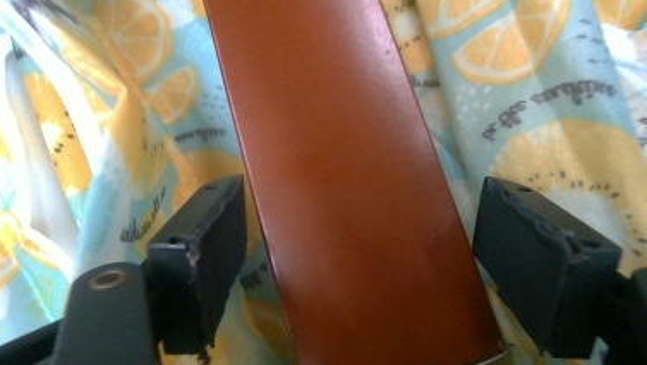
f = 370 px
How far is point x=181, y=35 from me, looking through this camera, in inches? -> Point x=181, y=35 sits about 6.3 inches away.
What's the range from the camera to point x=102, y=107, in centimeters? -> That's 12.7 centimeters.
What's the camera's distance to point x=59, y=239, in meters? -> Somewhere near 0.125 meters.
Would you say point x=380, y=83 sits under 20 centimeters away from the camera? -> yes
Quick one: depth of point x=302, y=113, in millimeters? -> 97 millimeters from the camera.
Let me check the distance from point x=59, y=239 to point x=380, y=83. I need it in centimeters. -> It comes to 11.7 centimeters.
